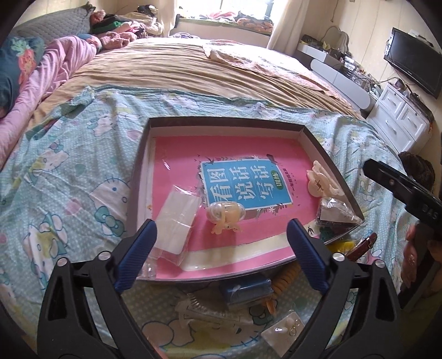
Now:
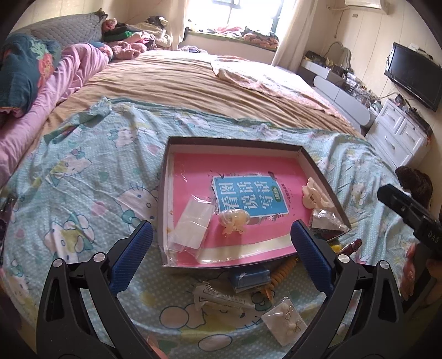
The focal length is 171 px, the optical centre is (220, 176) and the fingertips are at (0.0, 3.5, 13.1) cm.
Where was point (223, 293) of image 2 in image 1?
[212, 309]
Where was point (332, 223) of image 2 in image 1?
[343, 215]
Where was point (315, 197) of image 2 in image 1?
[323, 183]
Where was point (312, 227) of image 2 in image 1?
[320, 220]
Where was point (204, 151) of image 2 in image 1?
[191, 133]
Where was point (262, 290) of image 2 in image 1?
[262, 302]
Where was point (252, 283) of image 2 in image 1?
[249, 297]
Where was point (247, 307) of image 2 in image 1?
[244, 324]
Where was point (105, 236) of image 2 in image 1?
[78, 238]
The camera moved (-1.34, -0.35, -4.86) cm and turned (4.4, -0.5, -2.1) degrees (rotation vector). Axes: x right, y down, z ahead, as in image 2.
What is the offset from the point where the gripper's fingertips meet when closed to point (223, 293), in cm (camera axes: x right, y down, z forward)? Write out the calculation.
Match in image 1: (212, 309)
Lens distortion: too large to triangulate
Estimated depth ≈ 15.4 cm
Right of the camera ≈ 0.3 cm
Down from the camera ≈ 12.7 cm
From the fingertips = (right, down, depth) − fingertips = (0.3, 12.7, 15.4) − (0.0, 3.5, 13.1) = (0.3, 9.2, 2.3) cm
Between the fingers? no
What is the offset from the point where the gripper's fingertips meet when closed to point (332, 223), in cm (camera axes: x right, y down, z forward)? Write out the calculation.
Match in image 1: (343, 215)
Lens distortion: too large to triangulate
Estimated depth ≈ 23.1 cm
Right of the camera ≈ 18.6 cm
Down from the camera ≈ 7.9 cm
From the fingertips = (right, down, depth) − fingertips = (18.6, 7.9, 23.1) − (0.0, 3.5, 13.1) = (18.6, 4.4, 10.0) cm
Between the fingers? no
